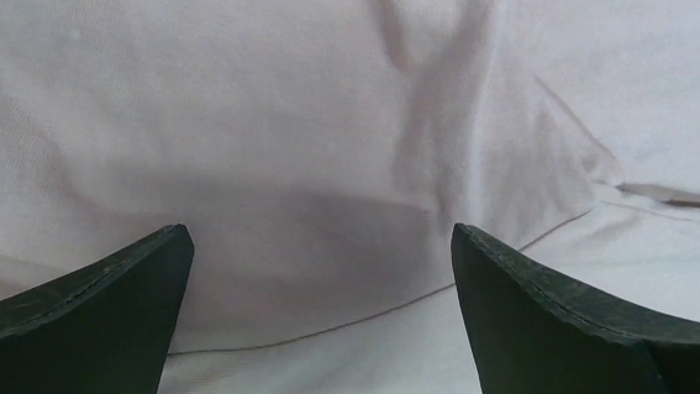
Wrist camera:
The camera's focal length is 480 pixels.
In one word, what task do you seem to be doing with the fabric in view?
Folding
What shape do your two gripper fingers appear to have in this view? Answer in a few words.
Tapered with rounded tips
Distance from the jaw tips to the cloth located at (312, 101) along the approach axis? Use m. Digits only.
0.042
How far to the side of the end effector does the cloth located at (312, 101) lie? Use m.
left: 0.003
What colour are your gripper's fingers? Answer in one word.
Black
